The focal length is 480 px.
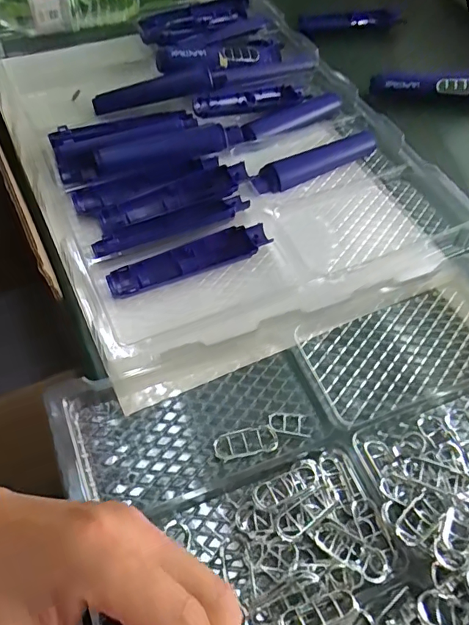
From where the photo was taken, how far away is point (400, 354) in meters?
0.454

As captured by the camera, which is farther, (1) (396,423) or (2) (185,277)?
(2) (185,277)

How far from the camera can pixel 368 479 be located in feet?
1.244

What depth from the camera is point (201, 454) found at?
38.5 centimetres

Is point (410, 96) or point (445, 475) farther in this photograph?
point (410, 96)

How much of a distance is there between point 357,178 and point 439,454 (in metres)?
0.335

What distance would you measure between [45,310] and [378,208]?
2.064ft

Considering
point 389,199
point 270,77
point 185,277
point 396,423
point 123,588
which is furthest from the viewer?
point 270,77

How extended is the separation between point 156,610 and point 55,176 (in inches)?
18.15

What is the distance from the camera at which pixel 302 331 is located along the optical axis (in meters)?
0.450

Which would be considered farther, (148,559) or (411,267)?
(411,267)

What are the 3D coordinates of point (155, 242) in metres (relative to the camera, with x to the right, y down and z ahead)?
(-0.079, -0.070, 0.478)

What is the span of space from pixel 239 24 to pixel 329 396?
1.870 feet

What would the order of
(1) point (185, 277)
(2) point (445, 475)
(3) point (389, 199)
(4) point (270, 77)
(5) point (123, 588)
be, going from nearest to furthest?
(5) point (123, 588) → (2) point (445, 475) → (1) point (185, 277) → (3) point (389, 199) → (4) point (270, 77)

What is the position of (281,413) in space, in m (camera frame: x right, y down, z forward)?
(0.039, 0.085, 0.407)

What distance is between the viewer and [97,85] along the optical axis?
65.1 centimetres

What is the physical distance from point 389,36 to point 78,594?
87.5cm

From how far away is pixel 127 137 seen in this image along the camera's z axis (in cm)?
54.3

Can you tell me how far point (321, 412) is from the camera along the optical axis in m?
0.415

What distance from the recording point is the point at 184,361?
408 millimetres

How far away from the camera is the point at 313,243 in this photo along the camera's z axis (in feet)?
1.661

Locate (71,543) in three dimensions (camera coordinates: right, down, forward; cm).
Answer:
(-6.4, 9.0, 18.4)

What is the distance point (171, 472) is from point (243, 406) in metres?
0.080
